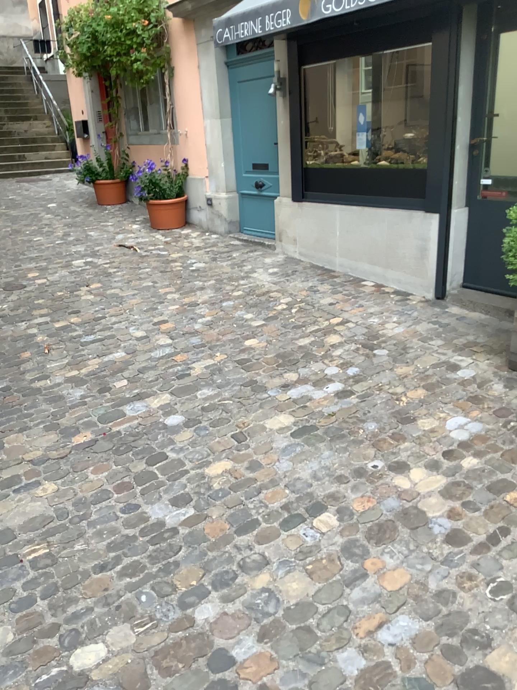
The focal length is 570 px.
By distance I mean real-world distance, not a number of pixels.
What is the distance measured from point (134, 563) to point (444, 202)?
3.31 meters

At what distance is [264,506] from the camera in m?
2.32

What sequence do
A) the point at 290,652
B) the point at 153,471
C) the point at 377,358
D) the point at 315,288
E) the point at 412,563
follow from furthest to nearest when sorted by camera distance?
1. the point at 315,288
2. the point at 377,358
3. the point at 153,471
4. the point at 412,563
5. the point at 290,652

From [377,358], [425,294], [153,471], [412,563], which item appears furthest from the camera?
[425,294]

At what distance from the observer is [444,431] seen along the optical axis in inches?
109

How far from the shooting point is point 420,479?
2426 millimetres

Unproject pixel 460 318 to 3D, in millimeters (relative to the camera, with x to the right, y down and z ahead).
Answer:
(1445, -138, 4066)

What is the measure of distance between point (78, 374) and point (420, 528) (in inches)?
87.9

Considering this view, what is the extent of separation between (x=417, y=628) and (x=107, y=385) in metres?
2.19

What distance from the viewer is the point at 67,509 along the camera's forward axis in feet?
7.73

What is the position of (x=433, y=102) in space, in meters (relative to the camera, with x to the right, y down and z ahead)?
(1.25, -1.67, 4.06)

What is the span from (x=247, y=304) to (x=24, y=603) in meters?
2.92

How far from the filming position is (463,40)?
12.6 ft

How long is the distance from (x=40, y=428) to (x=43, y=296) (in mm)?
2168

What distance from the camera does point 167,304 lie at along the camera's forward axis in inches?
180

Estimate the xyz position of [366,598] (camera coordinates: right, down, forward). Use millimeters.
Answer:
(358, 858, 1881)

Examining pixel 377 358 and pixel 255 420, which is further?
pixel 377 358

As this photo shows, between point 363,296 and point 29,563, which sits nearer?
point 29,563

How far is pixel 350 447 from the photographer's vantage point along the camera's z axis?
2676 mm

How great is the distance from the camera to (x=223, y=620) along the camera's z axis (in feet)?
5.97

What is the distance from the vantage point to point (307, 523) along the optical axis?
2.22m

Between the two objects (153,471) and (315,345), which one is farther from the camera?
(315,345)

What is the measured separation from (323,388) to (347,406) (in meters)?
0.24
